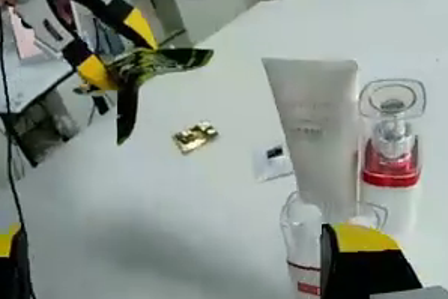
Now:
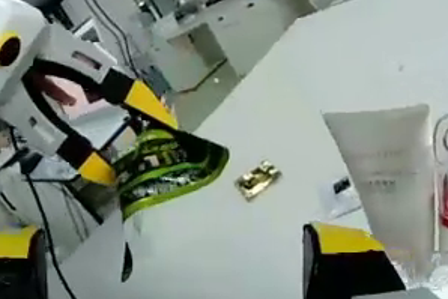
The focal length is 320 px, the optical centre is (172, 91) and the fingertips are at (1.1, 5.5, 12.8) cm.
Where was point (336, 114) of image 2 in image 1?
[273, 60]
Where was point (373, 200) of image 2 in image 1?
[301, 147]
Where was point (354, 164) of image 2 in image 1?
[285, 112]
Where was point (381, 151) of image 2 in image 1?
[311, 101]
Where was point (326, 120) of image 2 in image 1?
[265, 66]
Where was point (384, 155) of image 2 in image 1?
[313, 106]
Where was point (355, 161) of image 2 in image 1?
[287, 109]
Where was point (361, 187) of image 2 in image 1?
[290, 134]
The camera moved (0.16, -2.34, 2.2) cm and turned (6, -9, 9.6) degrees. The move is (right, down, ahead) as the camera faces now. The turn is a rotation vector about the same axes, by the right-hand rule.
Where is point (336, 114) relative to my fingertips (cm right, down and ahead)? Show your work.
Match in image 1: (273, 60)
Lens distortion: too large to triangulate
Estimated depth ≈ 14.9 cm
Right of the camera ≈ 8.4 cm
Down from the camera ≈ 1.2 cm
Offset = (right, down, depth) - fingertips = (8.4, 1.2, 14.9) - (1.1, 5.5, 12.8) = (7.3, -4.3, 2.1) cm
Between the fingers? no
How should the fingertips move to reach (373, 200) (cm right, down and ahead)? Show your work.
Match in image 1: (301, 147)
Lens distortion: too large to triangulate
Estimated depth ≈ 14.7 cm
Right of the camera ≈ 11.4 cm
Down from the camera ≈ 6.2 cm
Offset = (right, down, depth) - fingertips = (11.4, 6.2, 14.7) - (1.1, 5.5, 12.8) = (10.3, 0.7, 1.9) cm
Between the fingers? no
